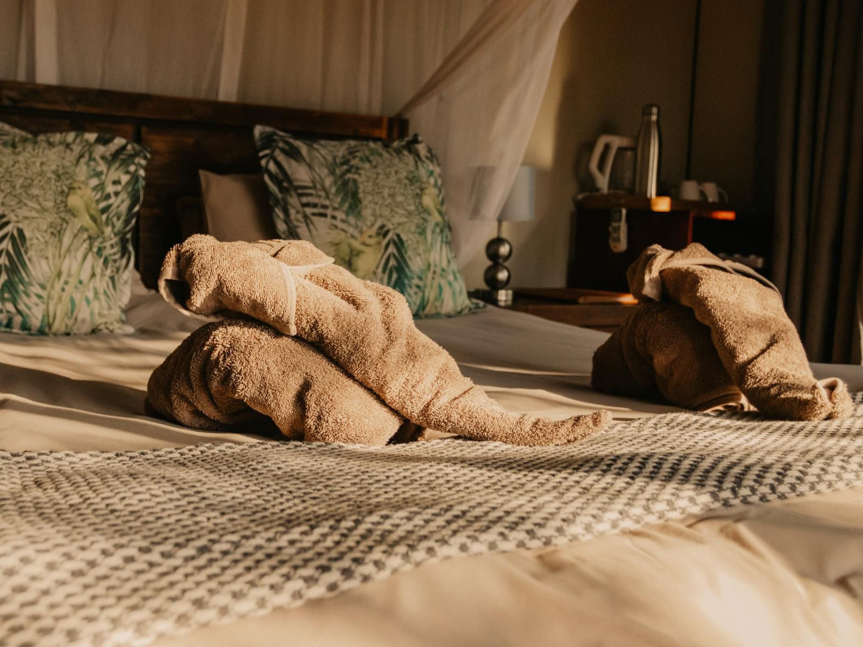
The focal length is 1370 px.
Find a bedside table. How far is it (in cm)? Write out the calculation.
Location: (572, 306)
Edges: (470, 294), (638, 306)
Span in the image = √((638 − 470)² + (306 − 294)²) = 168 px
Physical span ≈ 42.2 cm
Distance from the camera = focal length × physical span / span in the image = 1370 × 42.2 / 168 = 344.1 cm
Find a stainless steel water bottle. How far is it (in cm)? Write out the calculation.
Location: (648, 152)
Edges: (645, 195), (651, 104)
Span in the image = √((651 − 645)² + (195 − 104)²) = 91 px
Physical span ≈ 25.6 cm
Distance from the camera = focal length × physical span / span in the image = 1370 × 25.6 / 91 = 385.4 cm
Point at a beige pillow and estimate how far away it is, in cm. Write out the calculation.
Location: (236, 207)
Edges: (197, 172), (277, 237)
Span in the image = √((277 − 197)² + (237 − 172)²) = 103 px
Physical span ≈ 22.4 cm
Distance from the camera = focal length × physical span / span in the image = 1370 × 22.4 / 103 = 297.9 cm
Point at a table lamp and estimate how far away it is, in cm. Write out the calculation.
Location: (500, 243)
Edges: (491, 300), (527, 168)
Span in the image = √((527 − 491)² + (300 − 168)²) = 137 px
Physical span ≈ 35.7 cm
Distance from the camera = focal length × physical span / span in the image = 1370 × 35.7 / 137 = 357.0 cm
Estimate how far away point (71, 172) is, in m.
2.69
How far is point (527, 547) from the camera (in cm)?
168.0
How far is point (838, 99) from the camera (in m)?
3.60
